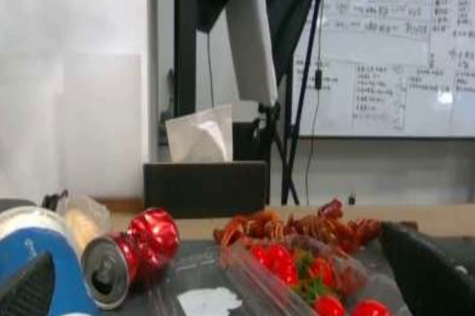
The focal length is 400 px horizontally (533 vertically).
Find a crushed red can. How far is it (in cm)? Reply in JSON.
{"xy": [119, 259], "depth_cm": 36.8}
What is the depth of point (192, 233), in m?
0.642
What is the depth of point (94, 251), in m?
0.377
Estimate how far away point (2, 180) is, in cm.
82.5
